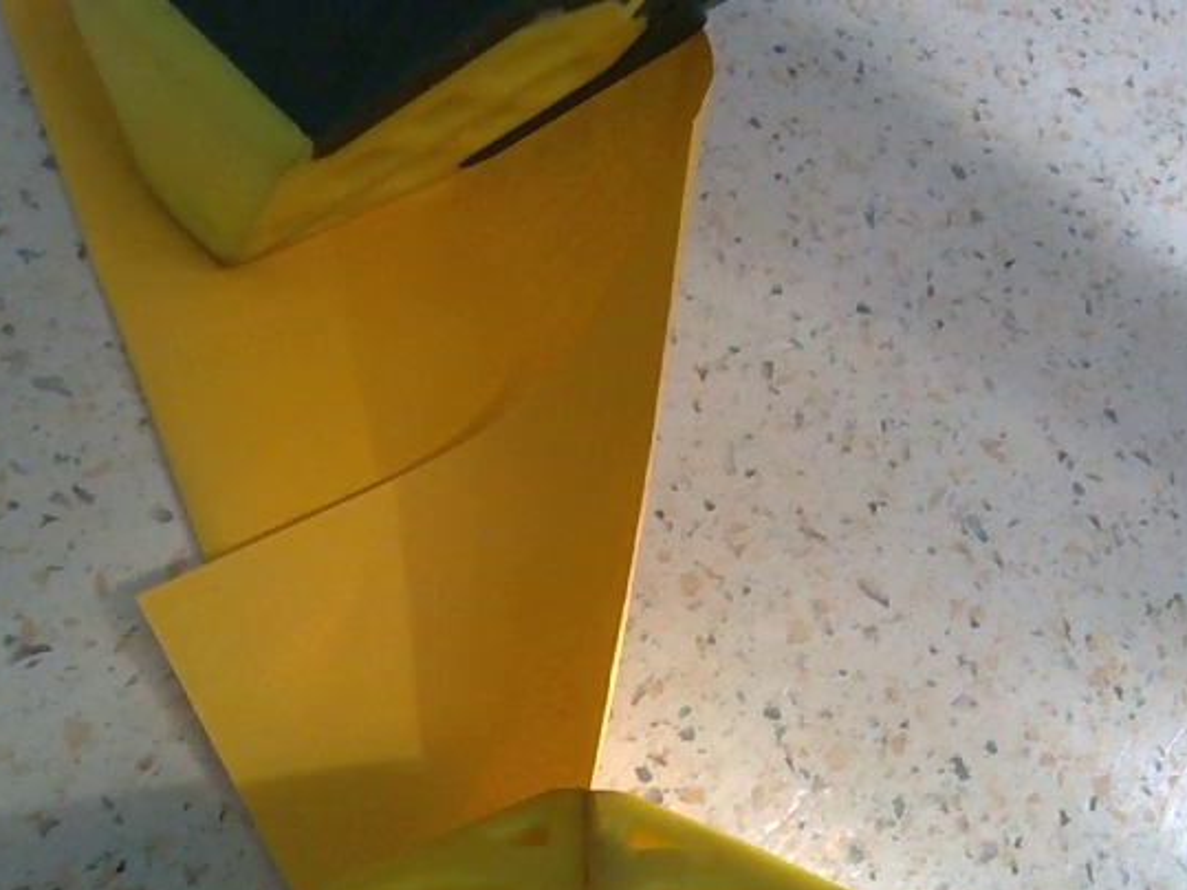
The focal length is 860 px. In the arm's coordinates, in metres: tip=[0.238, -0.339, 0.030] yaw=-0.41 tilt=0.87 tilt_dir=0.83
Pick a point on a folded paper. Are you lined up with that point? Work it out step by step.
Folded paper: pixel (448, 554)
Going straight down, the gripper lands at: (535, 839)
Error right in the picture ≈ -0.014 m
Error up in the picture ≈ 0.037 m
Picture right, in the arm's axes = (cos(yaw), sin(yaw)) = (cos(-0.41), sin(-0.41)) = (0.917, -0.399)
Picture up, in the arm's axes = (-sin(yaw), cos(yaw)) = (0.399, 0.917)
Move = error right * picture right + error up * picture up = -0.014 * (0.917, -0.399) + 0.037 * (0.399, 0.917) = (0.002, 0.040) m
Target = tip + move = (0.238, -0.339) + (0.002, 0.040) = (0.240, -0.299) m
Distance to move = sqrt(0.002^2 + 0.040^2) = 0.040 m
Lined up (within 0.02 m)? 0.040 >= 0.02, so no
